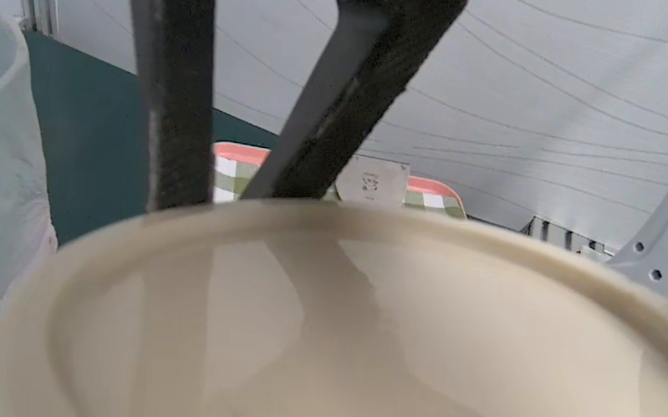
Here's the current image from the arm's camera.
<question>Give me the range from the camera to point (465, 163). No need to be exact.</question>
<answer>71cm.</answer>
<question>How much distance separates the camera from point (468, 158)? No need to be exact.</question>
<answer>71cm.</answer>
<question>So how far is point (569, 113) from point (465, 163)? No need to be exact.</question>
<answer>13cm.</answer>
